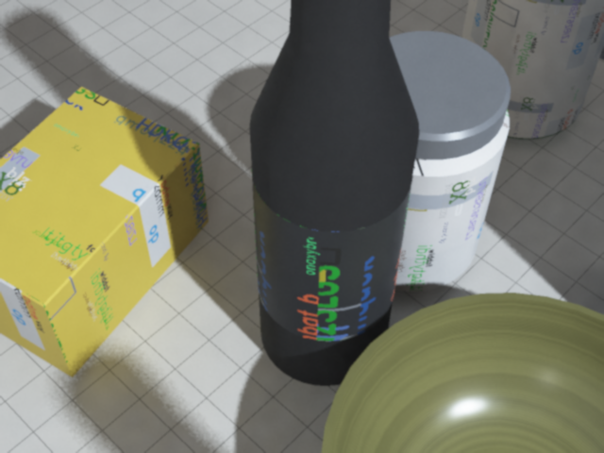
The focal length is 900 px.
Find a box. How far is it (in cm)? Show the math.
Position in the image: (91, 224)
Endpoints: (4, 155), (153, 284)
Apparent size = √((153 - 4)² + (284 - 155)²) = 197 px
Physical size ≈ 9.2 cm
Distance = focal length · physical size / apparent size = 900 · 9.2 / 197 = 42.0 cm
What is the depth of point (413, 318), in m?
0.369
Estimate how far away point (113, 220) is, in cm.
39.0
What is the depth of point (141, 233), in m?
0.408
